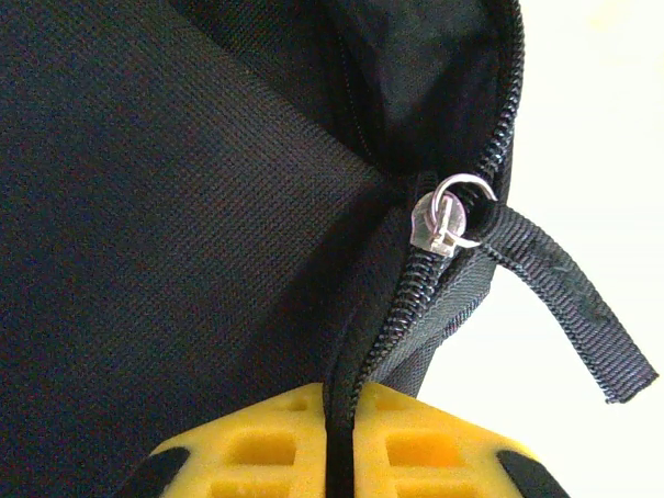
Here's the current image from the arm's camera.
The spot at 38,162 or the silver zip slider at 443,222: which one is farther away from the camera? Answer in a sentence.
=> I think the spot at 38,162.
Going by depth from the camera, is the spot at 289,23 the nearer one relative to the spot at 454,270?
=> No
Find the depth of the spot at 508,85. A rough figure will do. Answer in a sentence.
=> The camera is 0.08 metres from the spot at 508,85.
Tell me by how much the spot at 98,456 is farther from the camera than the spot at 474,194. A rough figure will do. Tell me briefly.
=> by 0.03 metres
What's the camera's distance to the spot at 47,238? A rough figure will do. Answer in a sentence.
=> It's 0.10 metres away.
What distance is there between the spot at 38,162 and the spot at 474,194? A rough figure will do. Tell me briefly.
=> About 0.10 metres apart.
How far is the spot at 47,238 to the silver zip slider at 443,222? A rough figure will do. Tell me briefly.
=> Looks like 0.09 metres.
